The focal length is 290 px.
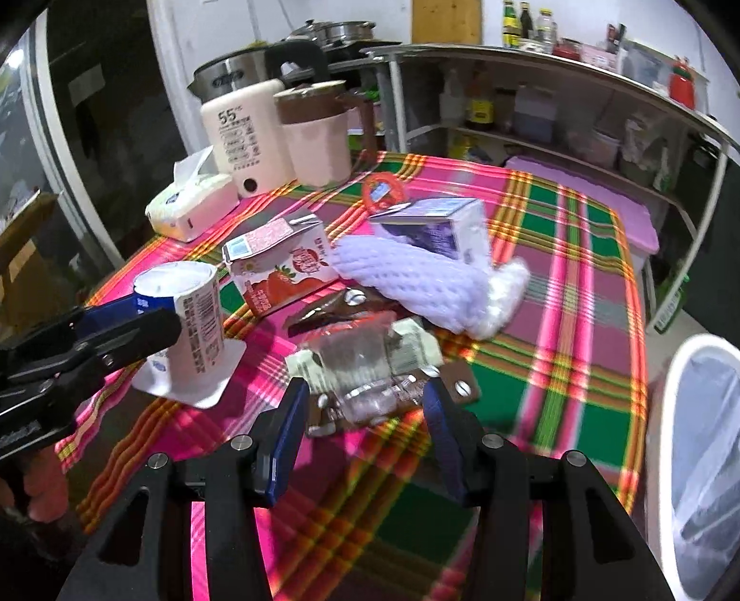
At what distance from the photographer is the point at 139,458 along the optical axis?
0.420ft

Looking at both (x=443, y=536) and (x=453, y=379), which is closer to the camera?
(x=443, y=536)

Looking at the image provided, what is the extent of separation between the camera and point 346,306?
18.6 cm

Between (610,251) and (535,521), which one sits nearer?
(535,521)

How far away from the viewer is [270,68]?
0.292m

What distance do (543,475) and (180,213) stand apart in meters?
0.388

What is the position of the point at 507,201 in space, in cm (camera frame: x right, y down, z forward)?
(15.0, -10.9, 28.4)

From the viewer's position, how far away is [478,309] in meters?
0.136

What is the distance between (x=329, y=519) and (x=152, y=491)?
8.9cm

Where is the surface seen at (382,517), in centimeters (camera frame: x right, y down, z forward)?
(0.6, 9.8, 10.8)

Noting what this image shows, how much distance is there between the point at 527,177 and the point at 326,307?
30.0 centimetres

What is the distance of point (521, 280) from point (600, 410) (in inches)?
3.85

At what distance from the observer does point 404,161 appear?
378mm

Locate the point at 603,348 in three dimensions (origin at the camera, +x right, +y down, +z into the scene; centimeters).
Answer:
(15.5, 3.0, 14.8)

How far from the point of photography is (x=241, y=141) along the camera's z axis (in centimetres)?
32.2

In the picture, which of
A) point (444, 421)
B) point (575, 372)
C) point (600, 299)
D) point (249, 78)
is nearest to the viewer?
point (444, 421)

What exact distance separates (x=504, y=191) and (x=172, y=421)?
38.4 cm

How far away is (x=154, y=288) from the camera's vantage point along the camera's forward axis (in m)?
0.112

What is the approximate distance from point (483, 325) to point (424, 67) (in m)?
1.117

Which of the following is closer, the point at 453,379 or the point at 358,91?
the point at 453,379

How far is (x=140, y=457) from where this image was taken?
0.422 feet

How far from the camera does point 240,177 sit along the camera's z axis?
357 millimetres

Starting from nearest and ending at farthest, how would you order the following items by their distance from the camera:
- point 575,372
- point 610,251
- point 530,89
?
point 575,372 → point 610,251 → point 530,89
